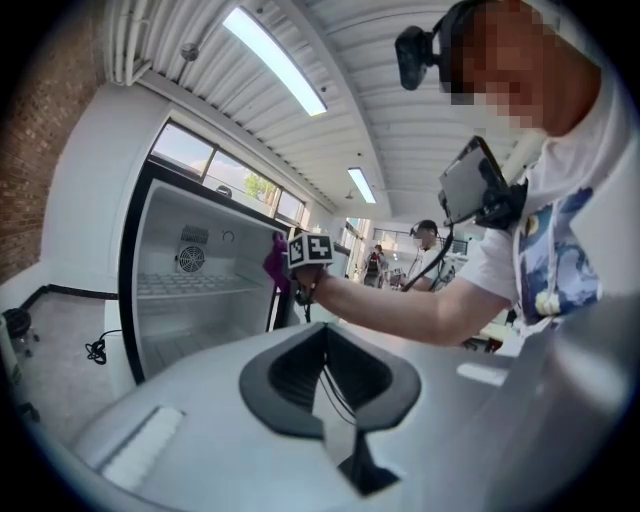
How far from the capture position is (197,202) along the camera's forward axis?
204mm

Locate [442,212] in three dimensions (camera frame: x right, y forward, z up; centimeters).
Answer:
(279.0, 287.9, 92.5)

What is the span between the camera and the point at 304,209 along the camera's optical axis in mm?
3817

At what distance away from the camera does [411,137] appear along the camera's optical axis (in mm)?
1371

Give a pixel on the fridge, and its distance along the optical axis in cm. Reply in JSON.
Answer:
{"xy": [189, 291], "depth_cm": 25.4}

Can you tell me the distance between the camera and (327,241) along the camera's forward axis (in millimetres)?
308

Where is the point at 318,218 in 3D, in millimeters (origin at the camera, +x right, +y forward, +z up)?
(-87, 4008, 921)

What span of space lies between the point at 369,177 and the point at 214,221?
2803mm

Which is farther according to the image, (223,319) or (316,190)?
(316,190)

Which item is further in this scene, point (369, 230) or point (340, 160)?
point (369, 230)

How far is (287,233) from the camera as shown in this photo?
1.413 ft

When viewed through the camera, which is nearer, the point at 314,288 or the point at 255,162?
the point at 314,288

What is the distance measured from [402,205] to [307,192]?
2281 mm

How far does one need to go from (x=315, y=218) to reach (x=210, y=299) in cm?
365.8

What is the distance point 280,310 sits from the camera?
15.83 inches

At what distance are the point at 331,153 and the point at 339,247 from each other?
2168mm

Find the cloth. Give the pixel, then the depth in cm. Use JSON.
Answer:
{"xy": [277, 260], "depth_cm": 40.9}

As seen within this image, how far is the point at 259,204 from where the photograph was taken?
2867mm

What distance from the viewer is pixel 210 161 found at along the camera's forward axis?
1.807 metres
